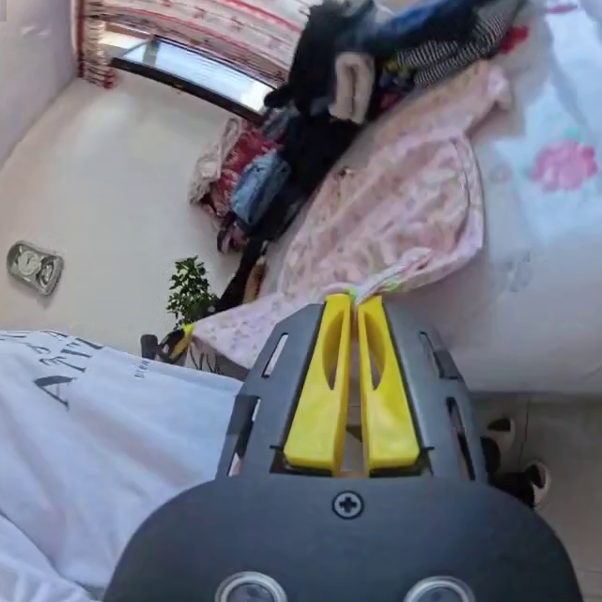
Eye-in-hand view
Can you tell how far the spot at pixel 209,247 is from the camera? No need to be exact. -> 2.1 metres
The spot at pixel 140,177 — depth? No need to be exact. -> 1.9 metres
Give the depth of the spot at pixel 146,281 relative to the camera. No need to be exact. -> 1.8 metres
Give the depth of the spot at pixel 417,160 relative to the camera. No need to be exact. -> 0.4 metres
